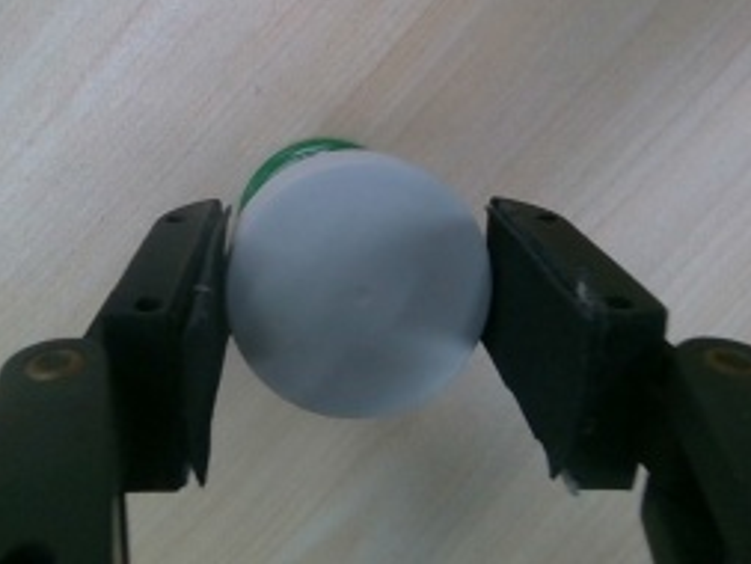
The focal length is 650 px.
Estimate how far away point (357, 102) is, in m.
0.145
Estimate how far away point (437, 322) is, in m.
0.091
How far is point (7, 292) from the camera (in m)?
0.146
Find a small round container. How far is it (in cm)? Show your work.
Position in the image: (357, 259)
Edges: (325, 414), (389, 157)
Size in the image = √((389 - 325)² + (414 - 157)²) = 265 px
Actual size ≈ 3.7 cm
Distance from the camera = focal length × actual size / size in the image = 650 × 3.7 / 265 = 9.1 cm
